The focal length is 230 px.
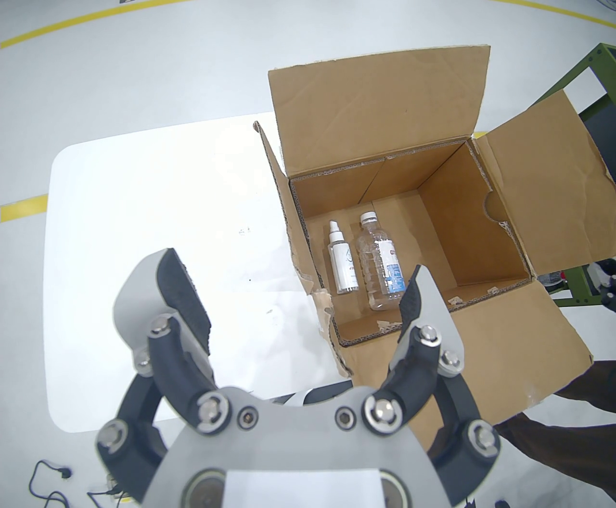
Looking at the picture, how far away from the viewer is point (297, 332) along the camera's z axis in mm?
428

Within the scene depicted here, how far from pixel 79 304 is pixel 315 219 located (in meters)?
0.486

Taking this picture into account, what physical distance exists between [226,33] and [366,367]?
1967 millimetres

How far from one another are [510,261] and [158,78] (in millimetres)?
1804

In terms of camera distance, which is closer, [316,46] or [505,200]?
[505,200]

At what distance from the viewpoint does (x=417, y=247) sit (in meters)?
0.468

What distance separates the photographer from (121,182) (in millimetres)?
472

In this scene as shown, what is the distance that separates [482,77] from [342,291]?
14.94 inches

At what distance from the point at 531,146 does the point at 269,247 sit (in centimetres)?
43.6

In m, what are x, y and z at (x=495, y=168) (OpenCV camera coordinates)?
(0.296, -0.133, 0.331)

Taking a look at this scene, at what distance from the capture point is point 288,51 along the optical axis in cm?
135.5

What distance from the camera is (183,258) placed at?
0.446 meters

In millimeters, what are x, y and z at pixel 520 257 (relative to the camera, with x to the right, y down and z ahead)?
(319, 3, 315)

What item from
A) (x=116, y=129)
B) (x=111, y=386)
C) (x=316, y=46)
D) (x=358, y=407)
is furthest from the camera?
(x=316, y=46)

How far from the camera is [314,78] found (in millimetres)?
253

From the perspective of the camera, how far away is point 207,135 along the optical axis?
1.661 ft

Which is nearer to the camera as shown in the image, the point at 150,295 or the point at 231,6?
the point at 150,295

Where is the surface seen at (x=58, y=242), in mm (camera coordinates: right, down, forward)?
(-491, -27, 437)

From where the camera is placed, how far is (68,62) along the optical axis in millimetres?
1263

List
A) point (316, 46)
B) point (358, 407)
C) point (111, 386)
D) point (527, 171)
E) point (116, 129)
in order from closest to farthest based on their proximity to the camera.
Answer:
point (358, 407) → point (527, 171) → point (111, 386) → point (116, 129) → point (316, 46)

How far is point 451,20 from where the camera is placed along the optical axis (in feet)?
4.994

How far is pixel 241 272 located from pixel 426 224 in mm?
393
